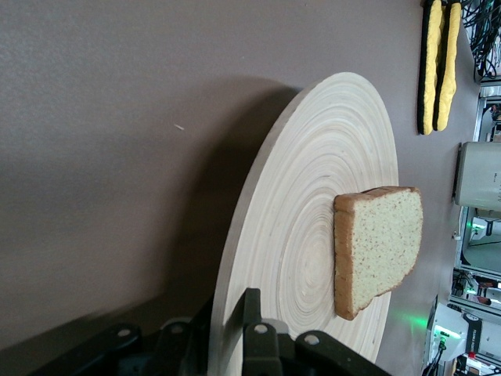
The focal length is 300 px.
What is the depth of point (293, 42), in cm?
21.6
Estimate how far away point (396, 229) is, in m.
0.311
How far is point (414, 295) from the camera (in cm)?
76.7
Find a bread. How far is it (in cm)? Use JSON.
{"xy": [380, 246], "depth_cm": 29.6}
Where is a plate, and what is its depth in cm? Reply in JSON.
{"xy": [314, 180], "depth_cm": 22.5}
